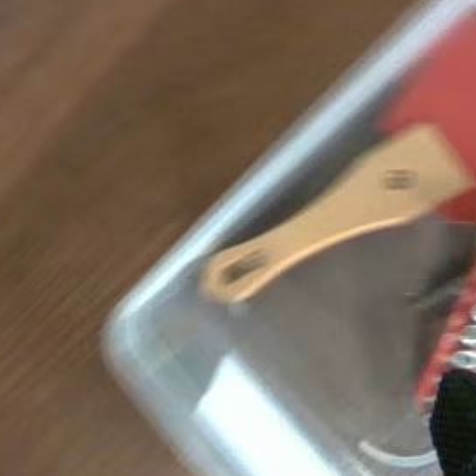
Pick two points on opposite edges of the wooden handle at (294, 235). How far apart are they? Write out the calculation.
Physical size ≈ 13.1 cm
Opposite edges: (201, 286), (453, 151)
Size in pixels = √((453 - 201)² + (286 - 151)²) = 286 px
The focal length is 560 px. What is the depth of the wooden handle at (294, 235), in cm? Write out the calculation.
Depth = focal length · physical size / size in pixels = 560 · 13.1 / 286 = 25.7 cm
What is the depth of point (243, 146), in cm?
29.4
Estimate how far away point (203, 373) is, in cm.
25.2
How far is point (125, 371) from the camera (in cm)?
31.9
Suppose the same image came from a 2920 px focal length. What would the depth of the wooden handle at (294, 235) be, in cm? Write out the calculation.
Depth = focal length · physical size / size in pixels = 2920 · 13.1 / 286 = 133.7 cm
